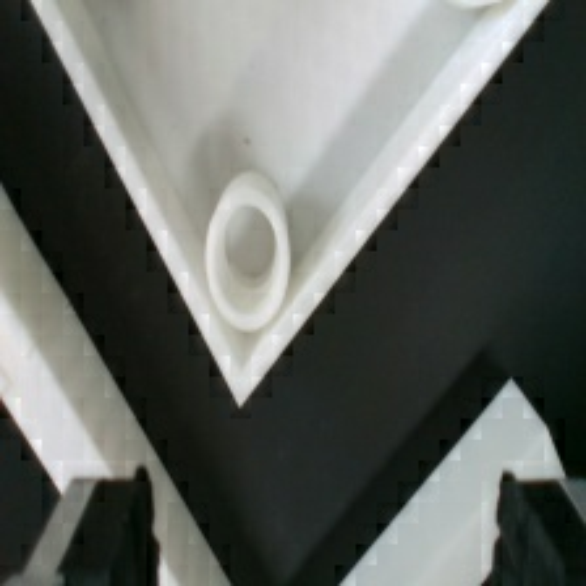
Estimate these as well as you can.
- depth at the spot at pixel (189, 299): 0.155 m
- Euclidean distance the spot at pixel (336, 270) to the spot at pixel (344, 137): 0.039 m
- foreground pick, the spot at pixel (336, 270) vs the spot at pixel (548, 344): the spot at pixel (336, 270)
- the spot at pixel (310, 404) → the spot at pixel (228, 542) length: 0.060 m
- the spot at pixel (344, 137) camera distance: 0.180 m
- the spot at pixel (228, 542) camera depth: 0.213 m
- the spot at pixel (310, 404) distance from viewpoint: 0.202 m
